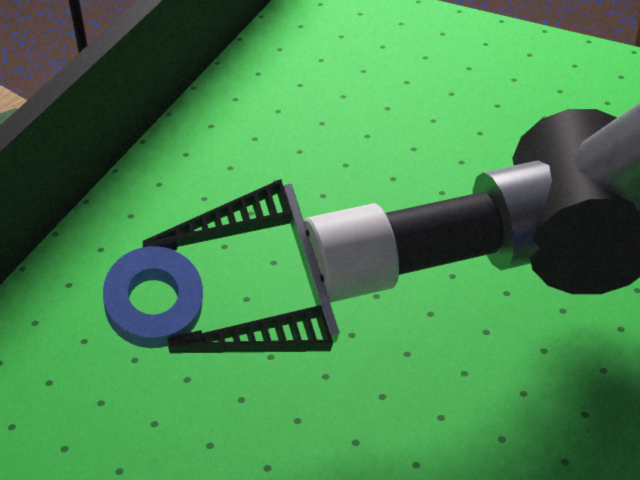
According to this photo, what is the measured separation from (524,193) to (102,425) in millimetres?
334

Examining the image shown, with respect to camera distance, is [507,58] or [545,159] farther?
[507,58]

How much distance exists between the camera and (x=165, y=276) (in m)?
0.794

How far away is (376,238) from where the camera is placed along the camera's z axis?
0.793 meters

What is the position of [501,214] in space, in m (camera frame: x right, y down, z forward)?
(0.122, -0.017, 0.822)

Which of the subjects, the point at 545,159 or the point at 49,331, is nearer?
the point at 545,159

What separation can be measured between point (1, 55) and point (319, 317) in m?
2.041

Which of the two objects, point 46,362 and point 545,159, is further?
point 46,362

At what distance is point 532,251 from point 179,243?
9.26 inches

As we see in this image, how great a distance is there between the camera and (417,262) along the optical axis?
0.813 metres

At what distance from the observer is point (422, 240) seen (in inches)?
31.79

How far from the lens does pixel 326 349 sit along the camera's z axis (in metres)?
0.790

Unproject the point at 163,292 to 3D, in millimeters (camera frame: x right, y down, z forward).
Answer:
(-122, 41, 959)

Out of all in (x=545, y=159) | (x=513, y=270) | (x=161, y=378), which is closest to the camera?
(x=545, y=159)

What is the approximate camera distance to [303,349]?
31.01 inches

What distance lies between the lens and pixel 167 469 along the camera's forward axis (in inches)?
32.81

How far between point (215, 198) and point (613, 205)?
1.217 ft

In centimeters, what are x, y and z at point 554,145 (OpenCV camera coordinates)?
(16.1, -6.5, 84.3)

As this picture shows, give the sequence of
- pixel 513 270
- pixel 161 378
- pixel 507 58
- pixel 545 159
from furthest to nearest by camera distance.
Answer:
1. pixel 507 58
2. pixel 513 270
3. pixel 161 378
4. pixel 545 159

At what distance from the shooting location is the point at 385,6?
1255 millimetres

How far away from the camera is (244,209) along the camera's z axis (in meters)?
0.816

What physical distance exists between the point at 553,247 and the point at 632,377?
13.2 cm

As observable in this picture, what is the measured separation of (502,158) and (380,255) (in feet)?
1.024
